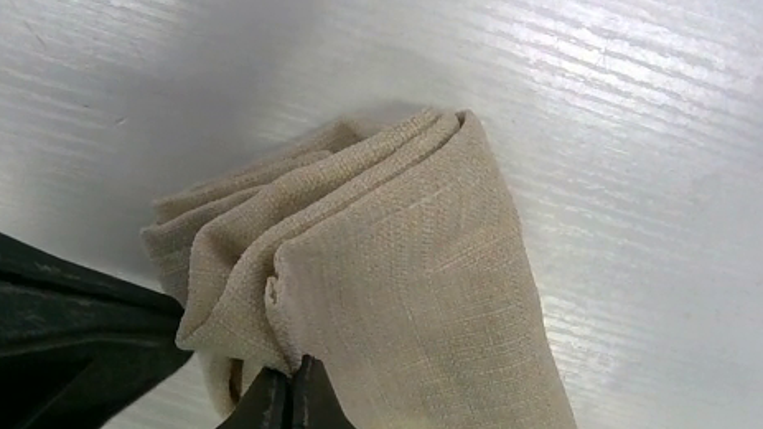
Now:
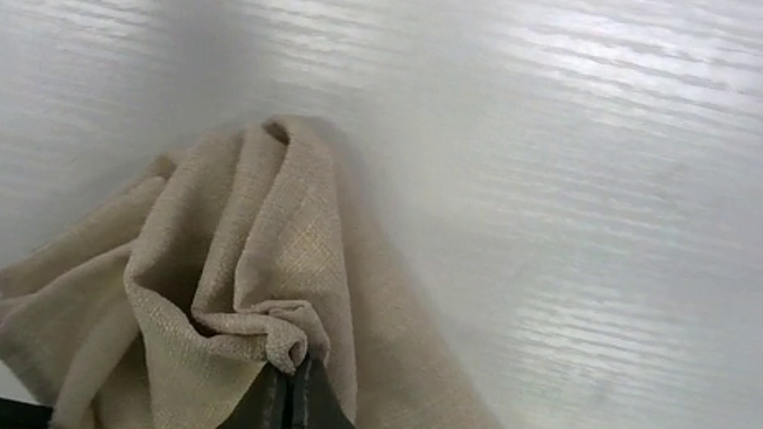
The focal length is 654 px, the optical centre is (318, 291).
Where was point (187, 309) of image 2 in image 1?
moved
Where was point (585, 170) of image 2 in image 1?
[627, 171]
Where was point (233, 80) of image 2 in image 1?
[295, 53]
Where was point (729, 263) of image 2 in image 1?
[746, 267]
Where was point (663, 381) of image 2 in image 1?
[673, 373]
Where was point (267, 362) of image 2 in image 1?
moved
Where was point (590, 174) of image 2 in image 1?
[631, 175]
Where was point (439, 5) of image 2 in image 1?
[508, 0]
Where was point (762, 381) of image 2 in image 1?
[761, 377]
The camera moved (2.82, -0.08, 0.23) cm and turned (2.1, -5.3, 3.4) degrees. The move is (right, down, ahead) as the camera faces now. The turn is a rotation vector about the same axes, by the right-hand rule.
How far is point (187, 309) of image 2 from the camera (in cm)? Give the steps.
Match in image 1: it moved, so can't triangulate
Depth by eye: about 15.6 cm
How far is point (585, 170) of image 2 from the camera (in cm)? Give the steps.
Match in image 1: (627, 171)
Lens distortion: small
Corrected for the turn = (627, 171) rotated by (-2.1, 5.3, -3.4) degrees = (695, 170)
Parallax in x = 695 - 585 = 110 px
Pixels from centre = 695 - 318 = 377 px
Depth = (focal length * move right - pixels from centre * move ahead) / parallax = (654 * 2.82 - 377 * 0.23) / 110 = (1844.28 - 86.71) / 110 = 1757.57 / 110 = 16.0 cm
